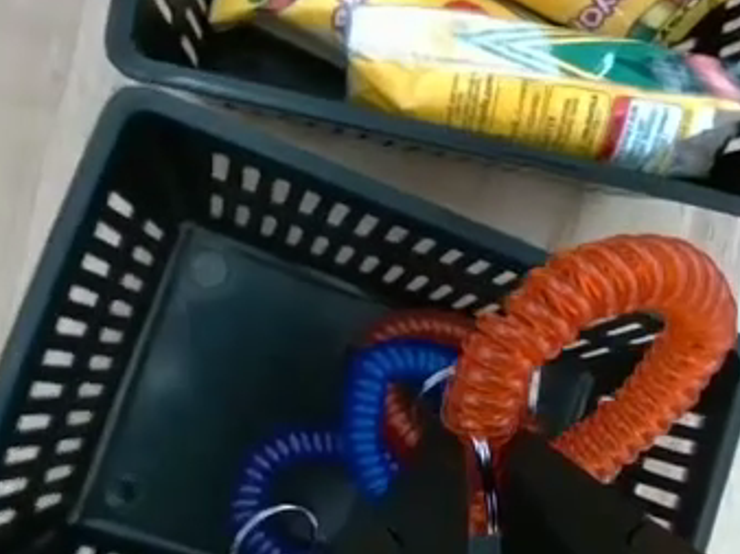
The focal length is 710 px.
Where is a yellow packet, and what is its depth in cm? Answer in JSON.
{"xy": [631, 104], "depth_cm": 15.7}
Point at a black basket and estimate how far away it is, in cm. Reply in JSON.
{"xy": [233, 252], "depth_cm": 19.1}
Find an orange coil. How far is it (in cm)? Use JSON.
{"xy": [631, 274], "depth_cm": 9.6}
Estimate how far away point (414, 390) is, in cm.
19.0
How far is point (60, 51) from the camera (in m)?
0.182
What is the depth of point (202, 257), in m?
0.188
